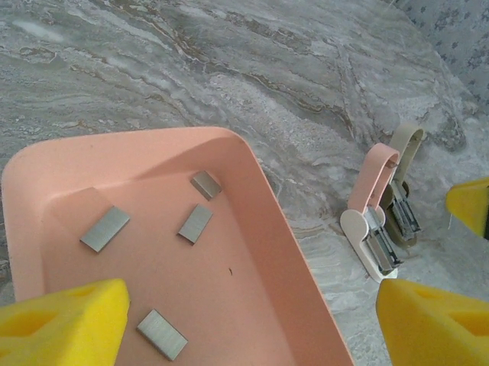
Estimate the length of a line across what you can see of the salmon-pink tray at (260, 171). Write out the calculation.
Actual size ≈ 13.7 cm
Edges: (8, 246), (298, 246)
Apparent size = 298 - 8 = 290 px
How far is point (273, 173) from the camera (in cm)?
25.5
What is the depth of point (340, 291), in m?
0.22
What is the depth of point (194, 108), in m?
0.25
